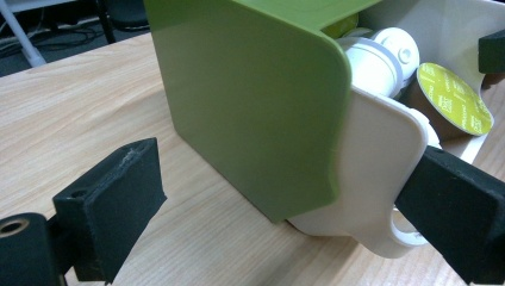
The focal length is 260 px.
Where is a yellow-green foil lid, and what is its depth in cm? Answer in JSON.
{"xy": [457, 104], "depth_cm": 15.5}
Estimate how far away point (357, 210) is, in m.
0.099
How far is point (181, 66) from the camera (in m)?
0.156
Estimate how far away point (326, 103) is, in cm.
8.9
